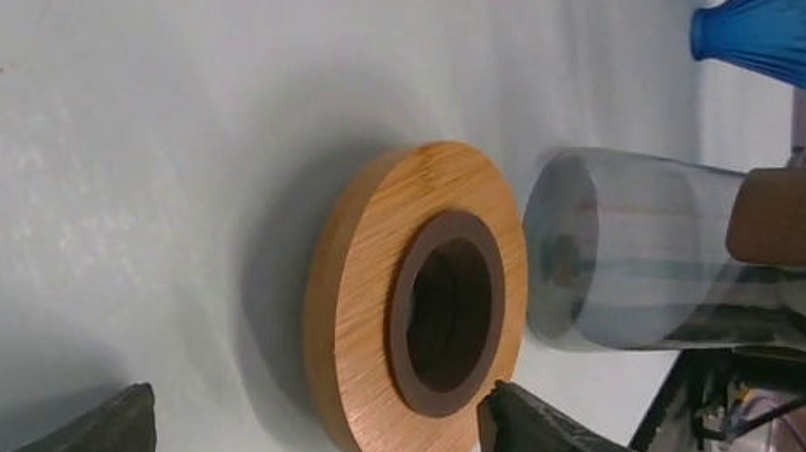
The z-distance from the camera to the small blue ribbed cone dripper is 362 mm.
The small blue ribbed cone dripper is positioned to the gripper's right.
